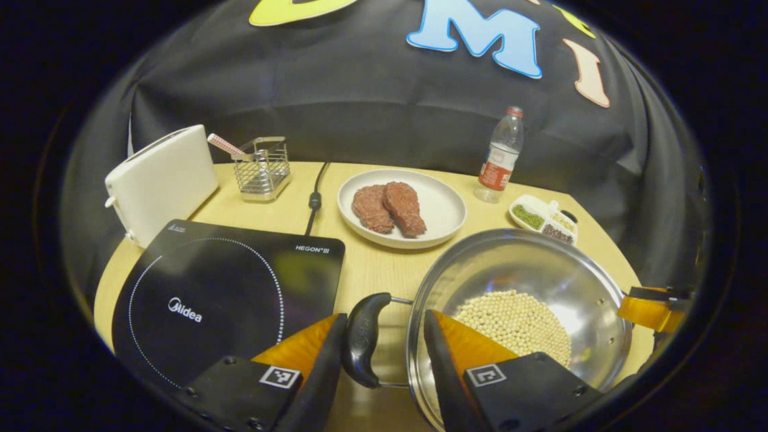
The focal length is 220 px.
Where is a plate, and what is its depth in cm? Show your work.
Position in the image: (440, 203)
Edges: (338, 205), (466, 212)
Apparent span = √((466 - 338)² + (212 - 205)²) = 128 px
Real span ≈ 21.5 cm
Distance = focal length · real span / apparent span = 220 · 21.5 / 128 = 37.0 cm
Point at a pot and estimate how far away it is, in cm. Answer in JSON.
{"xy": [501, 258], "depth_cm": 22.3}
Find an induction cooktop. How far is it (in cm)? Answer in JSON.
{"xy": [230, 288], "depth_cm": 15.8}
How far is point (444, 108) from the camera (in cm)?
42.7
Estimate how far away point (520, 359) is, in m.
0.06
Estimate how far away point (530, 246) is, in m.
0.22
